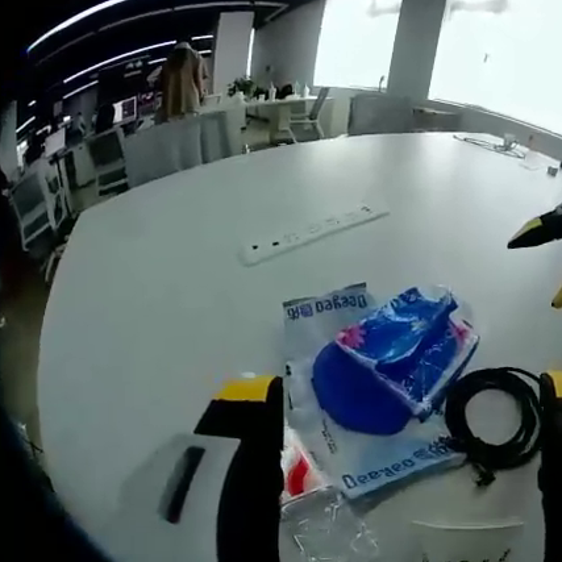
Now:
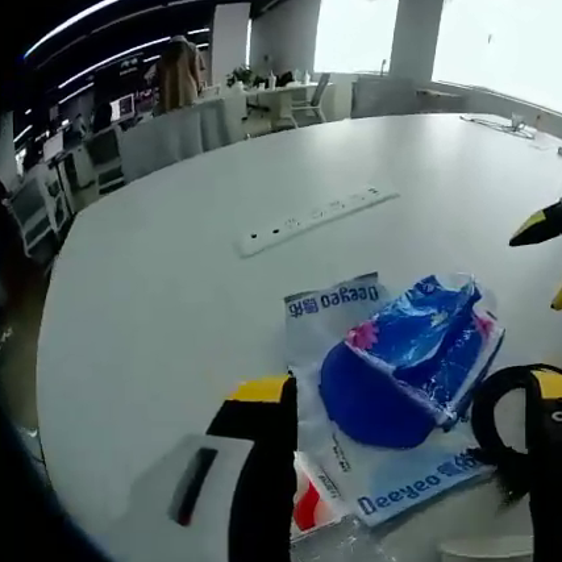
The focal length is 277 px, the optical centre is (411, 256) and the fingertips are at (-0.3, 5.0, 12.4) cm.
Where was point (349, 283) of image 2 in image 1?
[341, 292]
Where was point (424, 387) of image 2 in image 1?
[403, 383]
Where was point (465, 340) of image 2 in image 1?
[442, 344]
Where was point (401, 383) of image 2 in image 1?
[382, 376]
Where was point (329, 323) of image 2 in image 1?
[322, 325]
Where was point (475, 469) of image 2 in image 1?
[446, 455]
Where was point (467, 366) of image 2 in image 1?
[442, 367]
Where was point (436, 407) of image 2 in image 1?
[412, 399]
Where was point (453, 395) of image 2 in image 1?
[428, 390]
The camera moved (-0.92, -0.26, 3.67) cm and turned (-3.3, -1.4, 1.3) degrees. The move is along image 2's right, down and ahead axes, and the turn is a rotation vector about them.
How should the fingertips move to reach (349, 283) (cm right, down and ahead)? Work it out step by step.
Match in image 1: (341, 292)
Lens distortion: small
With the camera's turn undone = (341, 292) rotated by (3.3, 1.4, -1.3) degrees = (349, 277)
Disparity in y = 277 - 283 = -6 px, too small to triangulate
Depth ~ 26.6 cm
Right of the camera = (x - centre x) * depth / focal length = (349 - 411) * 26.6 / 277 = -6.0 cm
Down from the camera = (y - centre y) * depth / focal length = (283 - 256) * 26.6 / 277 = 2.6 cm
From the fingertips = (right, down, depth) - fingertips = (-6.0, 2.6, 26.6) - (-0.3, 5.0, 12.4) = (-5.7, -2.4, 14.2) cm
Would the fingertips close on that exact spot? no
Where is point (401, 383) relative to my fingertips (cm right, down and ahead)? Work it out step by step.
Match in image 1: (382, 376)
Lens distortion: small
With the camera's turn undone = (382, 376) rotated by (3.3, 1.4, -1.3) degrees = (392, 358)
Disparity in y = 358 - 383 = -25 px
Pixels from centre = 358 - 256 = 102 px
Depth = (focal length * move down - pixels from centre * move ahead) / disparity = (277 * (-0.26) - 102 * 3.67) / (-25) = (-72.02 - 374.34) / (-25) = -446.36 / (-25) = 17.9 cm
Right of the camera ~ -0.7 cm
Down from the camera ~ 8.8 cm
From the fingertips = (right, down, depth) - fingertips = (-0.7, 8.8, 17.9) - (-0.3, 5.0, 12.4) = (-0.4, 3.8, 5.5) cm
Would the fingertips close on that exact spot? no
